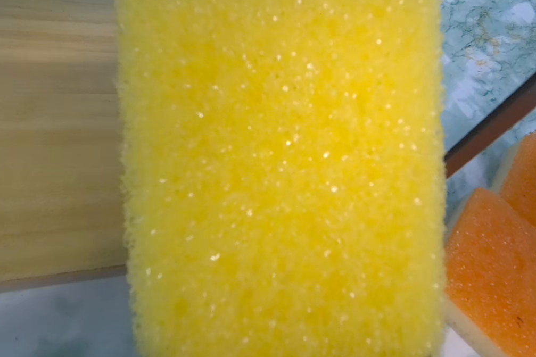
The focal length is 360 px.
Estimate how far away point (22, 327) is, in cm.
12.8
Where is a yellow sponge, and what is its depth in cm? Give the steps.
Pixel: (280, 72)
Endpoints: (127, 228), (441, 223)
Size in the image = √((441 - 127)² + (228 - 223)²) = 314 px
Physical size ≈ 6.6 cm
Distance from the camera = focal length · physical size / size in the image = 360 · 6.6 / 314 = 7.6 cm
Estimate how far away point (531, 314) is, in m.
0.165
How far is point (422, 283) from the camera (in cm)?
7.5
